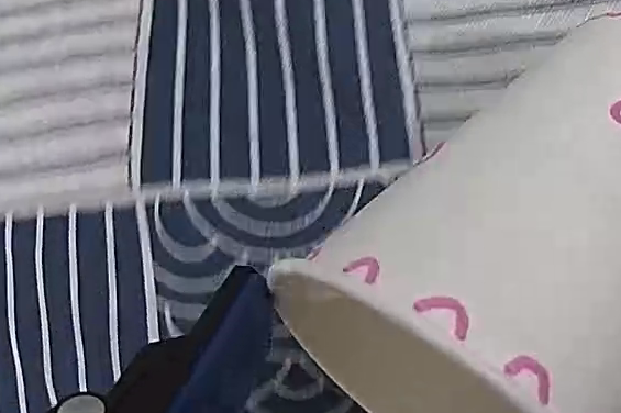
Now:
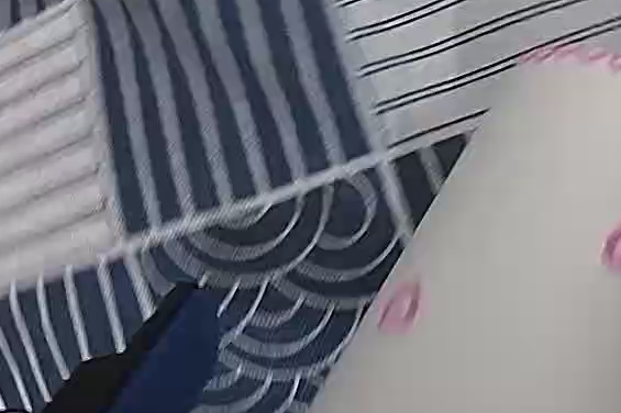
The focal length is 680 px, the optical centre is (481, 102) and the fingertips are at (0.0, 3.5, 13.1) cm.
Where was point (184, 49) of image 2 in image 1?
[246, 28]
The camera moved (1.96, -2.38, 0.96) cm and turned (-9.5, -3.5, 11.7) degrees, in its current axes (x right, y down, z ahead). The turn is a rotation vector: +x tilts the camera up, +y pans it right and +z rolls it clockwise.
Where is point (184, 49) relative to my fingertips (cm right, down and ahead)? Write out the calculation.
Match in image 1: (246, 28)
Lens distortion: large, but it mostly cancels out here
Corrected for the turn = (246, 28) rotated by (9.5, 3.5, -11.7) degrees = (264, -40)
Shift in y = -40 − 49 = -89 px
Pixels from centre = -40 − 102 = -142 px
Depth = (focal length × move down − pixels from centre × move ahead) ÷ shift = (680 × (-2.38) − (-142) × 0.96) ÷ (-89) = (-1618.4 − (-136.32)) ÷ (-89) = -1482.08 ÷ (-89) = 16.7 cm
Right of the camera ≈ -7.8 cm
Down from the camera ≈ -1.4 cm
From the fingertips = (right, down, depth) − fingertips = (-7.8, -1.4, 16.7) − (0.0, 3.5, 13.1) = (-7.8, -4.9, 3.6) cm
Between the fingers? no
